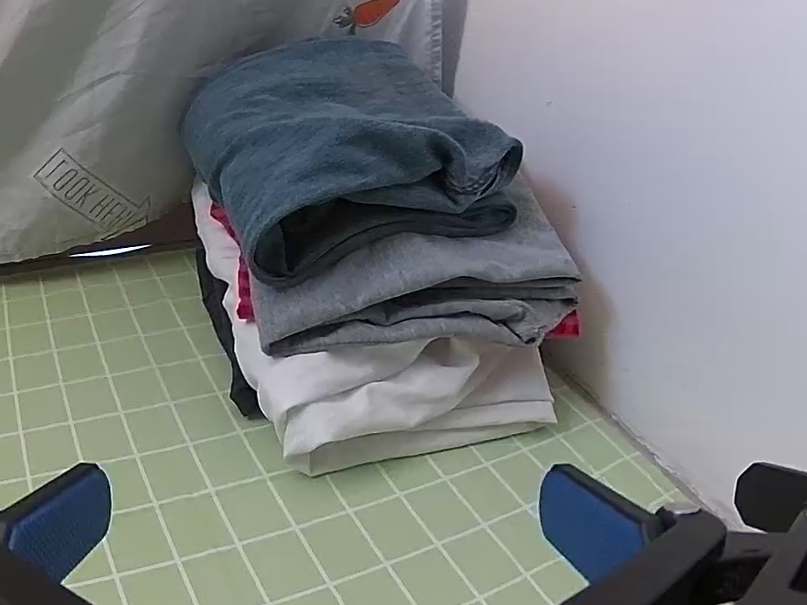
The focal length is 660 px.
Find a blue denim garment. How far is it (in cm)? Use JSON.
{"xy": [327, 147], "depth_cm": 40.4}
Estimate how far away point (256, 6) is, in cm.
48.0
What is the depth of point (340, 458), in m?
0.402
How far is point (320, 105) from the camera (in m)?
0.479
